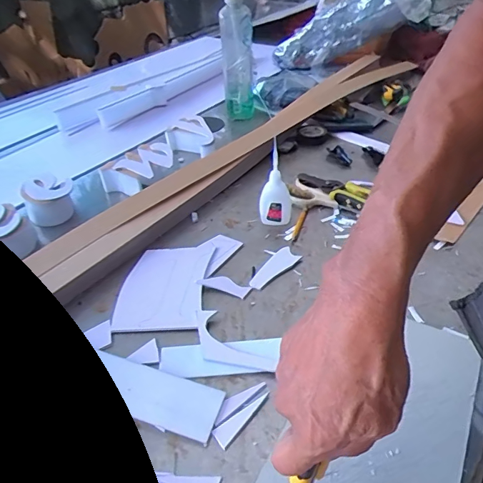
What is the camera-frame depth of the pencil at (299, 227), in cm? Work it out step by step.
Edge pixels: (306, 209), (292, 242)
Actual size across the view ≈ 5.2 cm
Apparent size = sqrt((306 - 292)^2 + (242 - 209)^2) = 36 px
Focal length ≈ 420 px
Distance = focal length * actual size / apparent size = 420 * 5.2 / 36 = 60.7 cm
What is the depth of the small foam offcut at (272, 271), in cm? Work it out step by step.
Edge pixels: (249, 286), (292, 253)
Actual size across the view ≈ 6.8 cm
Apparent size = sqrt((292 - 249)^2 + (286 - 253)^2) = 54 px
Distance = focal length * actual size / apparent size = 420 * 6.8 / 54 = 52.9 cm
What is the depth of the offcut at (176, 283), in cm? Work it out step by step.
Edge pixels: (112, 331), (241, 243)
Actual size across the view ≈ 19.6 cm
Apparent size = sqrt((241 - 112)^2 + (331 - 243)^2) = 156 px
Distance = focal length * actual size / apparent size = 420 * 19.6 / 156 = 52.8 cm
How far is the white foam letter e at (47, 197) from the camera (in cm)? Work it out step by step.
Edge pixels: (20, 189), (72, 189)
Actual size across the view ≈ 8.0 cm
Apparent size = 72 - 20 = 52 px
Distance = focal length * actual size / apparent size = 420 * 8.0 / 52 = 64.6 cm
